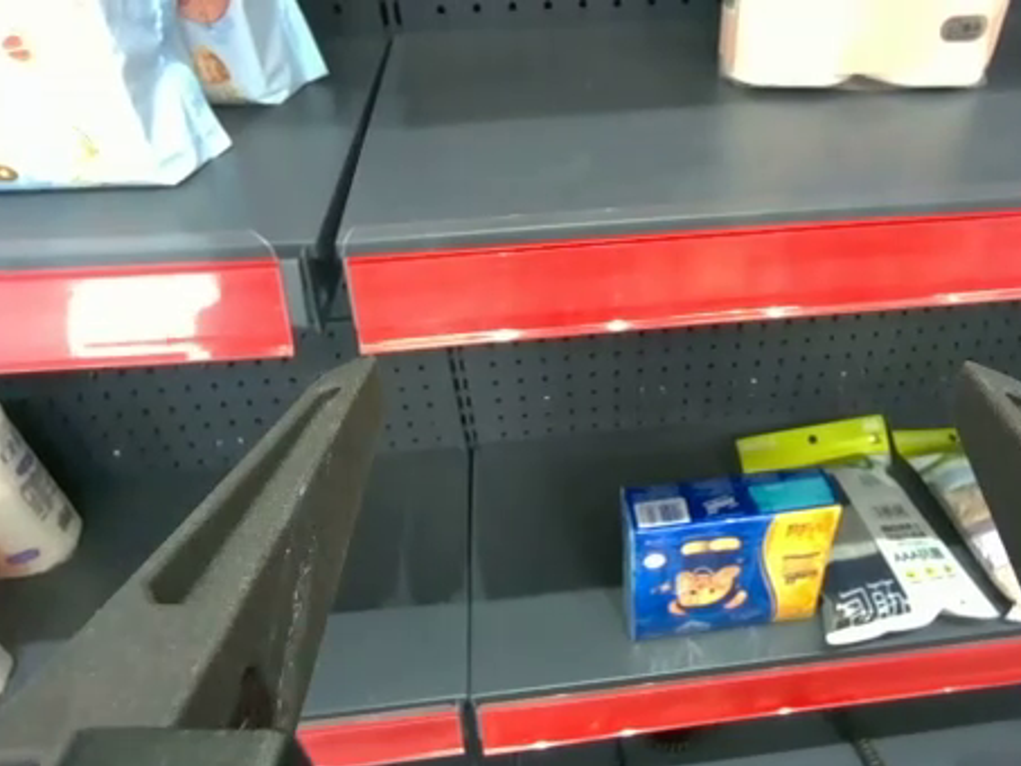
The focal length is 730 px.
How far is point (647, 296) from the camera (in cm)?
31.1
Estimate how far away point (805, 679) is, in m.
0.61
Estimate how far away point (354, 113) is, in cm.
40.0
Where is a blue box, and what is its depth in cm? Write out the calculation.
Pixel: (731, 537)
Endpoints: (627, 564), (831, 542)
Size in pixels = √((831 − 627)² + (564 − 542)²) = 205 px
Actual size ≈ 16.3 cm
Depth = focal length × actual size / size in pixels = 730 × 16.3 / 205 = 58.0 cm
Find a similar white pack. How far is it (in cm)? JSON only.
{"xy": [249, 34], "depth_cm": 38.3}
